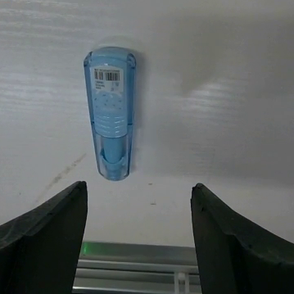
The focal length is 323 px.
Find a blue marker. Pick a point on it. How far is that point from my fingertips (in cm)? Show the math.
Where the fingertips would meet: at (137, 189), depth: about 14.9 cm
Blue marker: at (111, 114), depth: about 17.9 cm
Ahead = object depth - fingertip depth = 17.9 - 14.9 = 3.0 cm
Right of the fingertips: about -1.6 cm
Down from the fingertips: about -3.8 cm
Distance = sqrt(ahead^2 + right^2 + down^2) = sqrt(3.0^2 + (-1.6)^2 + (-3.8)^2) = 5.1 cm
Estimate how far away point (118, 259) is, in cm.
29.1
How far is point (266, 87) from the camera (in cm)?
17.7
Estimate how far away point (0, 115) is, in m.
0.200
